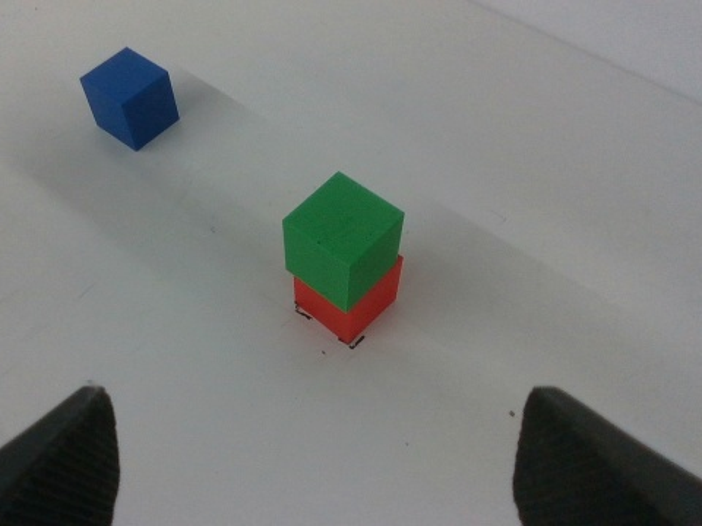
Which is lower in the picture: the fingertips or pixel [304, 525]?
Pixel [304, 525]
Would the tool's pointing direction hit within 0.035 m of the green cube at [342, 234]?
No
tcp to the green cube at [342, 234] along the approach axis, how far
25.7 cm
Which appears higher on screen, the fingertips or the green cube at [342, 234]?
The green cube at [342, 234]
